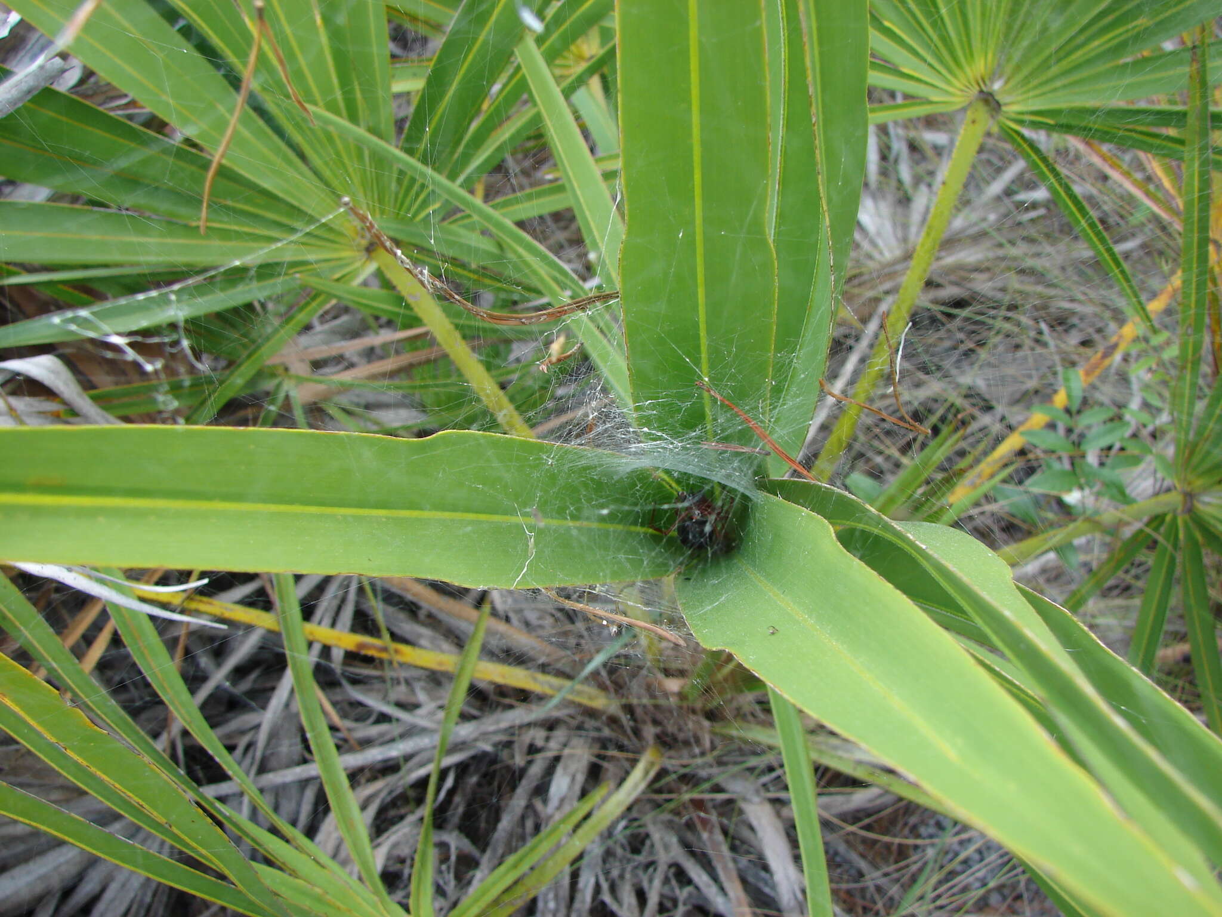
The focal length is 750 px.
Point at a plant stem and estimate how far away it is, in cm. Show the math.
Location: (910, 279)
Edges: (823, 477), (991, 99)
Apparent span = √((991 − 823)² + (477 − 99)²) = 414 px
Physical span ≈ 21.3 cm
Distance from the camera = focal length × physical span ÷ apparent span = 750 × 21.3 ÷ 414 = 38.6 cm
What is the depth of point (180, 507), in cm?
19.7
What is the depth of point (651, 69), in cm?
20.6
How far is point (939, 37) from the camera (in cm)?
36.9
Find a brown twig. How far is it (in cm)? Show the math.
Location: (460, 299)
Edges: (340, 205), (619, 297)
Apparent span = √((619 − 340)² + (297 − 205)²) = 294 px
Physical span ≈ 11.8 cm
Distance from the camera = focal length × physical span ÷ apparent span = 750 × 11.8 ÷ 294 = 30.1 cm
